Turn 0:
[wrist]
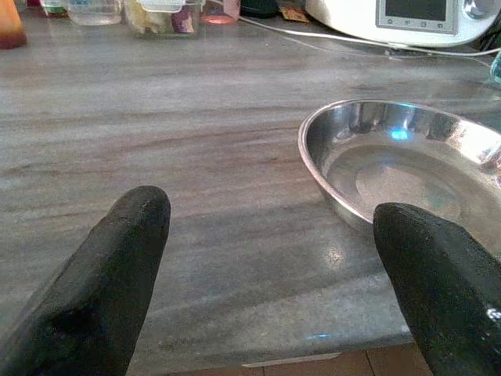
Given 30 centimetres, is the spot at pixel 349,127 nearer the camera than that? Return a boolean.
true

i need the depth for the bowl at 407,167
22.1 centimetres

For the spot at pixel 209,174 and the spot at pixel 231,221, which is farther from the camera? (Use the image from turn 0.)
the spot at pixel 209,174

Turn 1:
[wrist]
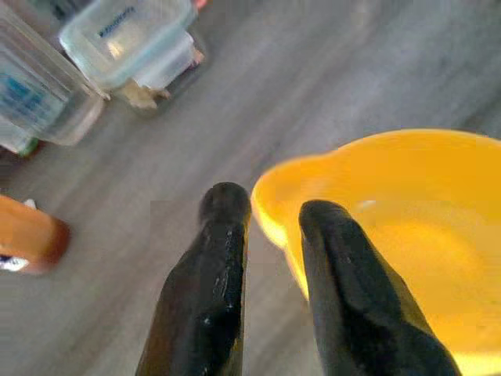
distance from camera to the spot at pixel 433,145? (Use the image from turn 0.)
23.2 centimetres

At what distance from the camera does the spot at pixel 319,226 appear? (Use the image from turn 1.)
8.1 centimetres

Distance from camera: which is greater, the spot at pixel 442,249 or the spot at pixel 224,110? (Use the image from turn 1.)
the spot at pixel 224,110

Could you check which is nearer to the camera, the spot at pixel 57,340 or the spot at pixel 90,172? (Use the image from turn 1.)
the spot at pixel 57,340

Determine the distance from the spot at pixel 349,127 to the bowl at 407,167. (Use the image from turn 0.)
4.9 centimetres

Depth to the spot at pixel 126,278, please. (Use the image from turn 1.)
23.2 centimetres

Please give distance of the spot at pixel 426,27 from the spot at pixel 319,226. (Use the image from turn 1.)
23.1 centimetres

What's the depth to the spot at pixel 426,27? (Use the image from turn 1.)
23.6 centimetres

